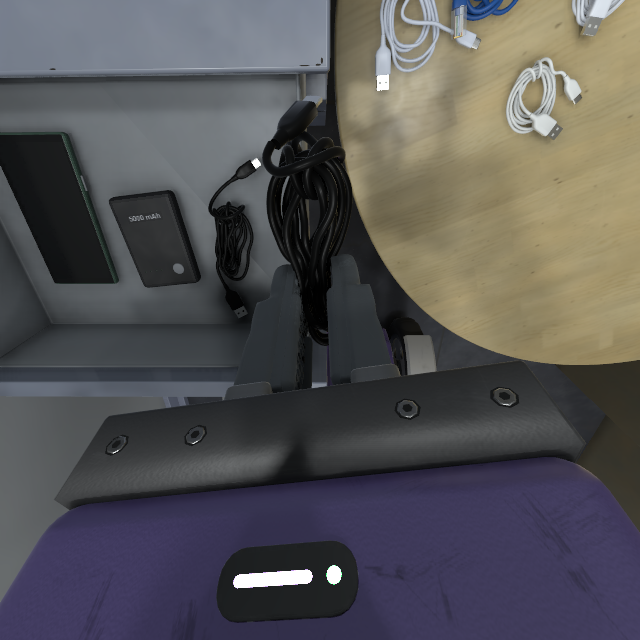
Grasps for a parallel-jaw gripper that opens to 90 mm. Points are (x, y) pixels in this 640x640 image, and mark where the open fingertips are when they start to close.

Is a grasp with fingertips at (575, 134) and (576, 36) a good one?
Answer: No

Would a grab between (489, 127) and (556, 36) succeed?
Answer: No

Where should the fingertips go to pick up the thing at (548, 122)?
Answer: [[533, 146], [538, 48]]

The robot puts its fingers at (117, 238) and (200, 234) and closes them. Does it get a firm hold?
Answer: Yes

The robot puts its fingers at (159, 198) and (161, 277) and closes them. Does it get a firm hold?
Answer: No

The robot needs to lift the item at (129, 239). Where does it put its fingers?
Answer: [[121, 244], [200, 235]]

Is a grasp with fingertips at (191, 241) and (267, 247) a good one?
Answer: No

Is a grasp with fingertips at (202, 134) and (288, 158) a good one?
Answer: No

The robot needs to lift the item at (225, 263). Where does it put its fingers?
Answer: [[194, 217], [270, 264]]

